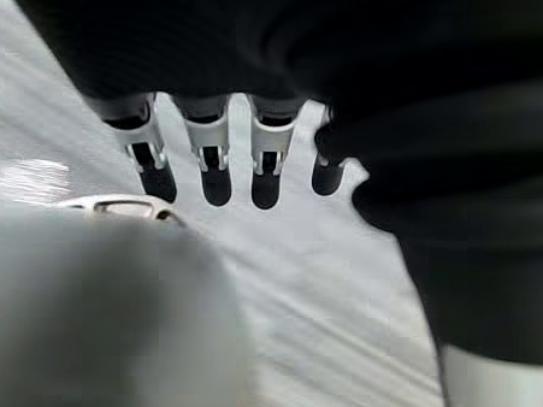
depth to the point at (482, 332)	6.6 centimetres
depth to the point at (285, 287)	58.2 centimetres
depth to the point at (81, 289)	21.4 centimetres
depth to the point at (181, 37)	7.3 centimetres
